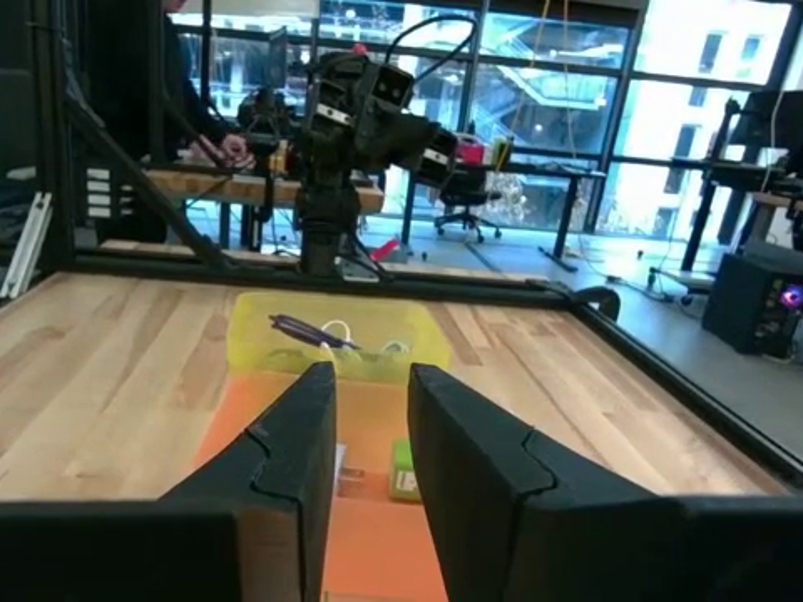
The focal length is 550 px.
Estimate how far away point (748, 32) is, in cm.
416.9
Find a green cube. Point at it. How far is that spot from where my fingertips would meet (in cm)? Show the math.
Where the fingertips would meet: at (381, 394), depth ≈ 10.9 cm
Green cube: at (397, 487), depth ≈ 36.9 cm
Ahead = object depth − fingertip depth = 36.9 − 10.9 = 26.0 cm
Right of the fingertips ≈ 3.6 cm
Down from the fingertips ≈ 10.8 cm
Straight-line distance = √(ahead² + right² + down²) = √(26.0² + 3.6² + 10.8²) = 28.4 cm
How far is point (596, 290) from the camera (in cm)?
79.3
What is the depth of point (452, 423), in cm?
8.1
